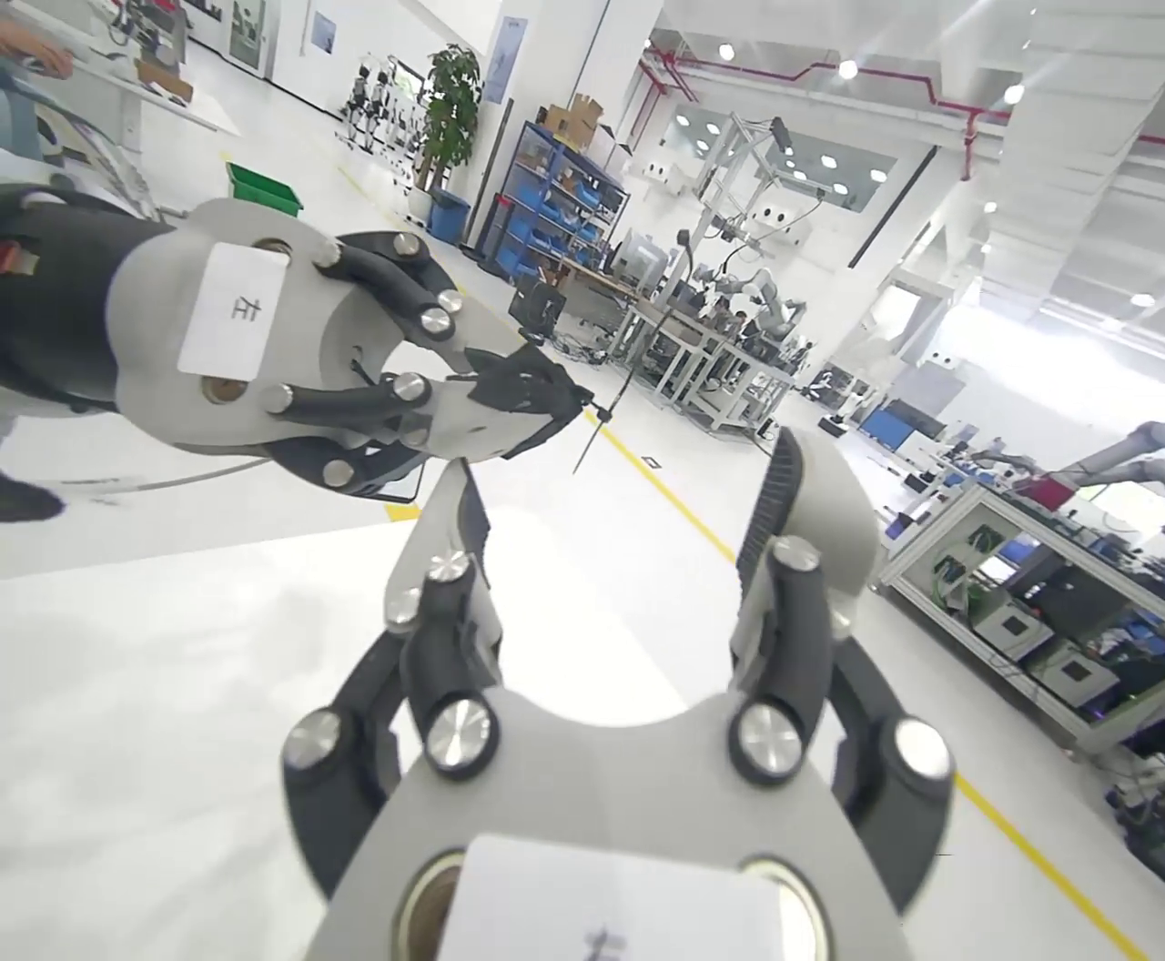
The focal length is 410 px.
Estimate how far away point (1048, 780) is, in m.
1.87
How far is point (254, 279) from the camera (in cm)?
11.7
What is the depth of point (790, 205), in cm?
587.3
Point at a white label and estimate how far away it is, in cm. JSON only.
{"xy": [228, 331], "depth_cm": 11.3}
